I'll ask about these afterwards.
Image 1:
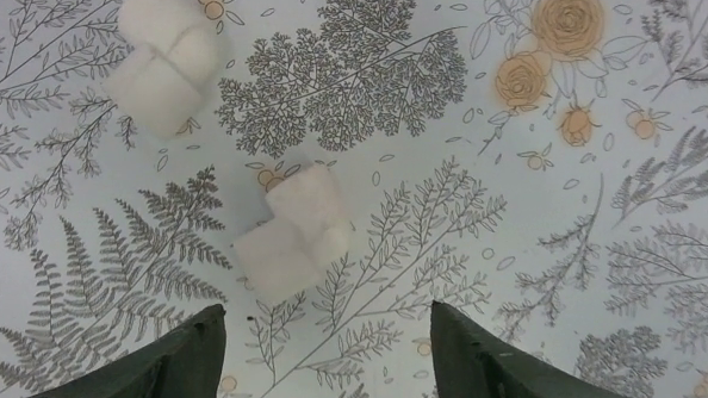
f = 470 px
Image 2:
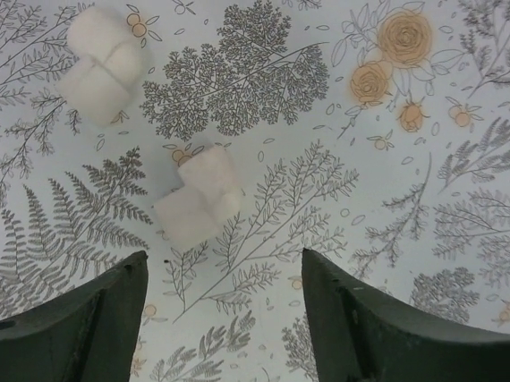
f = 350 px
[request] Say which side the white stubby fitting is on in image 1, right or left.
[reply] Left.
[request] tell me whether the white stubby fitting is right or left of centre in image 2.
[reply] Left.
